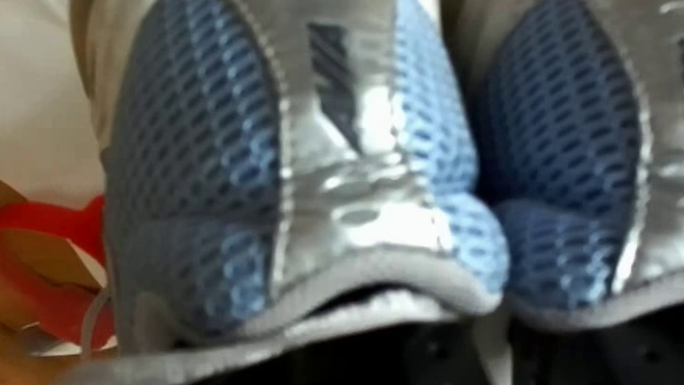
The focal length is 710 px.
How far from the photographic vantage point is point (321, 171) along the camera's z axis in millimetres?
95

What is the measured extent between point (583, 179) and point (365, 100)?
0.036 metres

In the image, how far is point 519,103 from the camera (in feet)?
0.407

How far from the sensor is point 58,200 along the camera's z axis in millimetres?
296

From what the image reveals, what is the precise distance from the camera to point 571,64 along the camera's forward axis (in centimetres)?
11.7

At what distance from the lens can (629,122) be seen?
10.7cm

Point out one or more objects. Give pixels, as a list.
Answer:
- red plastic ring (64, 316)

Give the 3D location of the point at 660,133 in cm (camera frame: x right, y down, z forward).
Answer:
(4.7, -0.9, 10.5)

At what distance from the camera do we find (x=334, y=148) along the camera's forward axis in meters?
0.097

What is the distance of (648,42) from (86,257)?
26.7 cm

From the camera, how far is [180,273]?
9.4 cm

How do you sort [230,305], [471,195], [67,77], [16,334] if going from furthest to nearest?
[16,334] → [67,77] → [471,195] → [230,305]

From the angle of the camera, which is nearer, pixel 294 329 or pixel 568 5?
pixel 294 329

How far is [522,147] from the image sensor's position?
12.0cm

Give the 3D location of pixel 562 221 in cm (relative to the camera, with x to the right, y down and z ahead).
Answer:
(3.3, 0.4, 10.7)

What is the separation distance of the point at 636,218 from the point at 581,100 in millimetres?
22

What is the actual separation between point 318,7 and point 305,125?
21 millimetres

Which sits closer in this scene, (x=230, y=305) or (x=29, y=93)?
(x=230, y=305)
